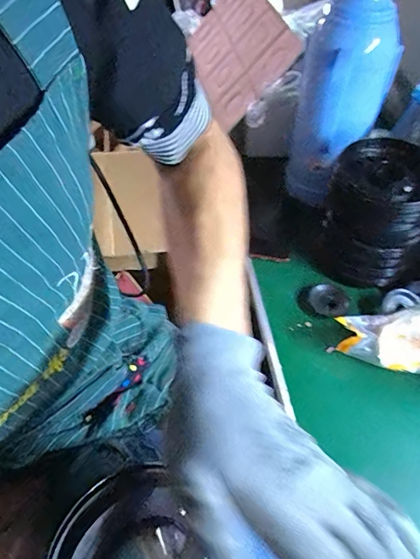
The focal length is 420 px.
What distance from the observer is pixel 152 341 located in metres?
0.469

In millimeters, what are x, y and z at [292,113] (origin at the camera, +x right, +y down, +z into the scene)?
(144, -290, 716)

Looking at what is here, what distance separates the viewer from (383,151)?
585 millimetres

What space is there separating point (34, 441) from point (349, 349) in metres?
0.393

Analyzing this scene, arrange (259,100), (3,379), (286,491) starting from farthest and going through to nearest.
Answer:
1. (259,100)
2. (3,379)
3. (286,491)

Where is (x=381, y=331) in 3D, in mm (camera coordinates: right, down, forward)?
(223, 68, 546)

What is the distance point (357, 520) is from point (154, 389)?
25.9 centimetres

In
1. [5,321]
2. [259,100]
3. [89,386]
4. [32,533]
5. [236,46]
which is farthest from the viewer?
[236,46]

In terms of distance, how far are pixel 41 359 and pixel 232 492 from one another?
6.58 inches

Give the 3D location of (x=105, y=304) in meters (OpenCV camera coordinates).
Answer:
(-0.098, 0.023, 0.397)

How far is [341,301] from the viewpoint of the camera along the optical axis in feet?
2.069

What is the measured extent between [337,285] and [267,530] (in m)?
0.495

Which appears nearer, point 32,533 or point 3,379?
point 3,379

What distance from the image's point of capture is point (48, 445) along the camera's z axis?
39.4cm

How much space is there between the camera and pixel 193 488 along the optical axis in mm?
206

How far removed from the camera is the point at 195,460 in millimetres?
213

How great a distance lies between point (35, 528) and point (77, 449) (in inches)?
2.55

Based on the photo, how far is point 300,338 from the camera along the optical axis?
0.611m

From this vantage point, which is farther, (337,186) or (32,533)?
(337,186)

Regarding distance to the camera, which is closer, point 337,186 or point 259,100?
point 337,186

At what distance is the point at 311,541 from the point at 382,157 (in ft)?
1.702

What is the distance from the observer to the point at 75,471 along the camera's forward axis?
0.381 metres

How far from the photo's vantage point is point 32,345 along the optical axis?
0.919 feet
